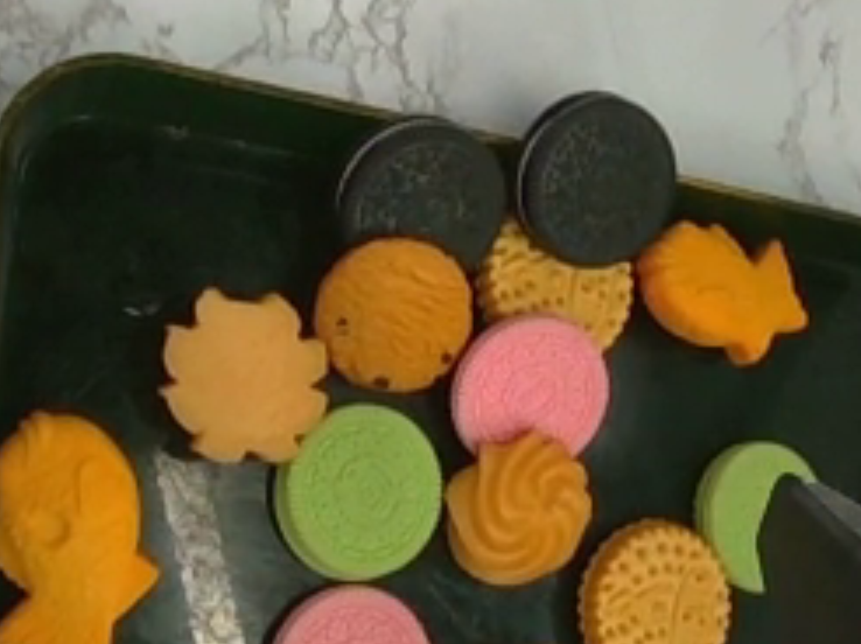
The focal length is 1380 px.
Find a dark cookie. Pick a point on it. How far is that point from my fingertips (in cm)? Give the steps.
Where the fingertips would meet: at (365, 522), depth ≈ 14.9 cm
Dark cookie: at (596, 173), depth ≈ 36.3 cm
Ahead = object depth - fingertip depth = 36.3 - 14.9 = 21.4 cm
Right of the fingertips ≈ 5.9 cm
Down from the fingertips ≈ -6.5 cm
Straight-line distance = sqrt(ahead^2 + right^2 + down^2) = sqrt(21.4^2 + 5.9^2 + (-6.5)^2) = 23.1 cm
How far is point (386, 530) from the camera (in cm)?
35.3
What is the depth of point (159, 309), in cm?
34.3
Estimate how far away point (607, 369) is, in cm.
37.3
